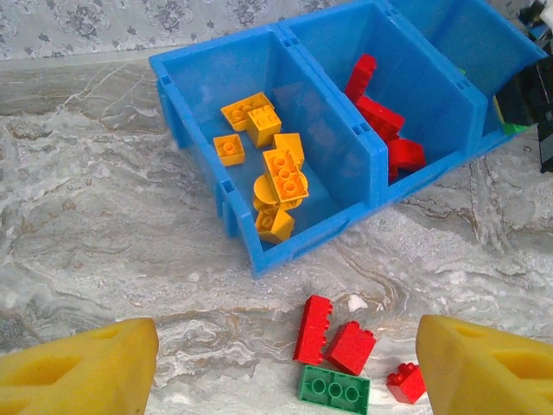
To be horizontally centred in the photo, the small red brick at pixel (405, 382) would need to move left.
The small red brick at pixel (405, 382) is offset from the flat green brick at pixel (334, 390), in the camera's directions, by 6.6 centimetres to the right, 0.9 centimetres up and 0.5 centimetres back.
